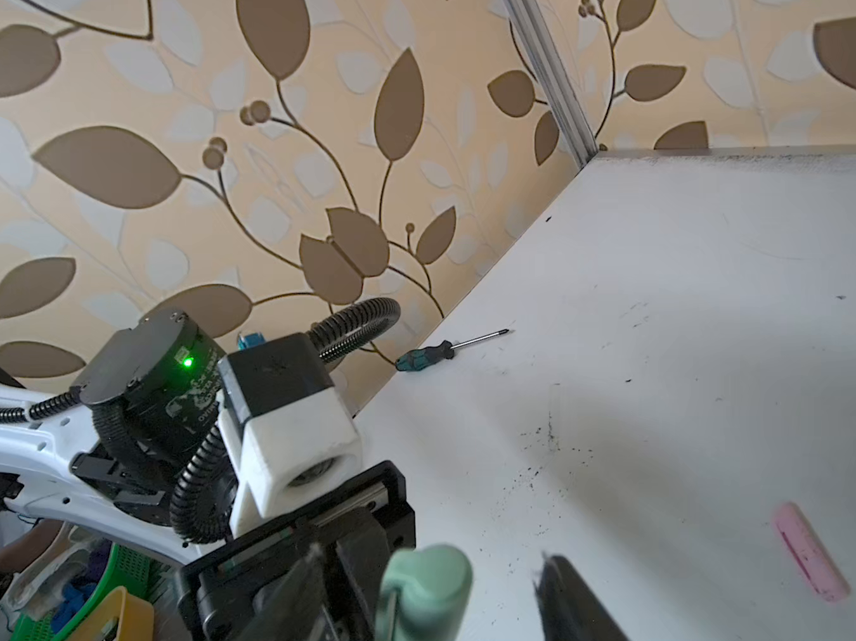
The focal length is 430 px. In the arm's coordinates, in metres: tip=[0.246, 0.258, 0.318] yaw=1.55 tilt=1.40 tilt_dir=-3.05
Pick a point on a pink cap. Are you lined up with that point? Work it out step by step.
Pink cap: at (813, 559)
Where the gripper would land, going straight down: (425, 582)
Offset right in the image ≈ 0.111 m
Offset up in the image ≈ 0.093 m
Image right, in the arm's axes = (cos(yaw), sin(yaw)) = (cos(1.55), sin(1.55)) = (0.021, 1.000)
Image up, in the arm's axes = (-sin(yaw), cos(yaw)) = (-1.000, 0.021)
Move = offset right * image right + offset up * image up = 0.111 * (0.021, 1.000) + 0.093 * (-1.000, 0.021) = (-0.091, 0.113) m
Goal = tip + move = (0.246, 0.258) + (-0.091, 0.113) = (0.155, 0.371) m
Distance to move = sqrt((-0.091)^2 + 0.113^2) = 0.145 m
Lined up (within 0.02 m)? 0.145 >= 0.02, so no
